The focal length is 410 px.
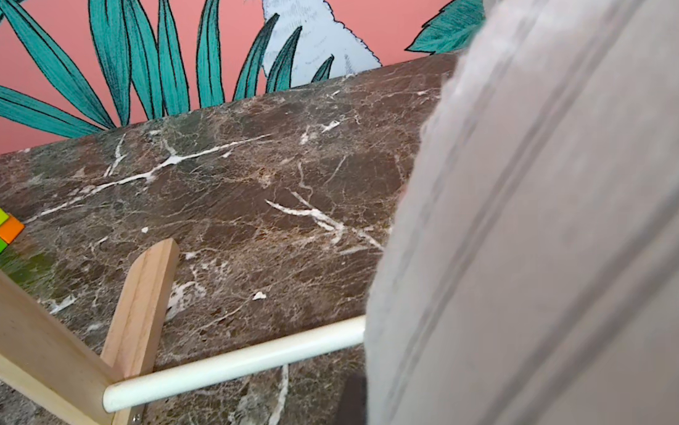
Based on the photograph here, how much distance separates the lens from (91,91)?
0.50 meters

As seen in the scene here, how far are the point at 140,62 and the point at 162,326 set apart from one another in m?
0.31

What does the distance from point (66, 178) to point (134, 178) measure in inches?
3.31

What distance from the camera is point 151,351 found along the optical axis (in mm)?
282

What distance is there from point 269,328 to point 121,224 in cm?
18.5

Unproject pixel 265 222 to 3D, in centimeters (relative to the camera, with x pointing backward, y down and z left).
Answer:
(-33.9, 0.5, 5.8)

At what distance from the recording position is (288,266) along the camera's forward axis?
0.30 metres

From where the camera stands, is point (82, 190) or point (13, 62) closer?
point (82, 190)

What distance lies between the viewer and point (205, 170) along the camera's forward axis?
1.316 ft

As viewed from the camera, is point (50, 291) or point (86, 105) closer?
point (50, 291)

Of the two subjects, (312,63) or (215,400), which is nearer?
(215,400)

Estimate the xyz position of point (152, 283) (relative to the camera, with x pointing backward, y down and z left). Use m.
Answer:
(-0.310, 0.044, 0.129)

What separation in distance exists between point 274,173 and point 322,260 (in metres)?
0.11

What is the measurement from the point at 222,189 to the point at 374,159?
0.14 m

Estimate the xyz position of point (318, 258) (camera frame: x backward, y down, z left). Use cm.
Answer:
(-30.3, 2.8, 1.4)

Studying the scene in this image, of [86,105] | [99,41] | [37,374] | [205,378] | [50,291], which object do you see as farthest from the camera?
[86,105]

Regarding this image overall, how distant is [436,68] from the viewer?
0.43m

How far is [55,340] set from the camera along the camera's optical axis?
221 millimetres

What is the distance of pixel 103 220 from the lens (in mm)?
387

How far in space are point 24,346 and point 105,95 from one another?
0.38 metres

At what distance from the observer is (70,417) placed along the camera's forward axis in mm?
233

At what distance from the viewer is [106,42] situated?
1.517 feet

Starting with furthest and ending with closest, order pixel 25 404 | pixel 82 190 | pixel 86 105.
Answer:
pixel 86 105
pixel 82 190
pixel 25 404
